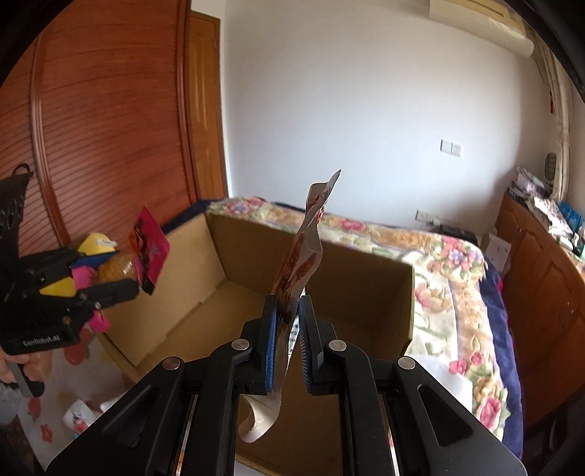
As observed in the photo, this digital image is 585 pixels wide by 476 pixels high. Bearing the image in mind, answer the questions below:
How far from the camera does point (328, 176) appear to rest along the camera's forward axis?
1.767 meters

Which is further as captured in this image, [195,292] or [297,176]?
[297,176]

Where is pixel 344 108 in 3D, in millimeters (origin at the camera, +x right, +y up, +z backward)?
(428, 990, -1420)

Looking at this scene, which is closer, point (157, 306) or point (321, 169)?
point (157, 306)

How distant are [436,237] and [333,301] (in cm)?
88.1

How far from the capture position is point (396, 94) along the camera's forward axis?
1.198 metres

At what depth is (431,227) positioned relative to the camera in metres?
1.562

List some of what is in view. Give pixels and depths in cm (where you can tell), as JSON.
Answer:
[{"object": "pink packet", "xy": [147, 249], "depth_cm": 15.1}, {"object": "floral bedspread", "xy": [456, 264], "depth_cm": 76.5}, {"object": "wooden wardrobe", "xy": [102, 109]}]

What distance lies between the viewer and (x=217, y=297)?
0.345m

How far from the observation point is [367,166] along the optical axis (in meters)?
1.586

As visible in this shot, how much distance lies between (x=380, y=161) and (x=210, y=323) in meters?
1.638

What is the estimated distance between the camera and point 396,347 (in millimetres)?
156

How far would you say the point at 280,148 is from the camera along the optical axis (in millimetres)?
1800

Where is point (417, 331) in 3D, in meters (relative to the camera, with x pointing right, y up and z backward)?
(0.385, -0.262, -0.545)

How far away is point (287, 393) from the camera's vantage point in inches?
8.37

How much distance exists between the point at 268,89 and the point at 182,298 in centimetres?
182.3

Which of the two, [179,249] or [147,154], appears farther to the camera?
[147,154]

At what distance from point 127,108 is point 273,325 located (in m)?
0.962
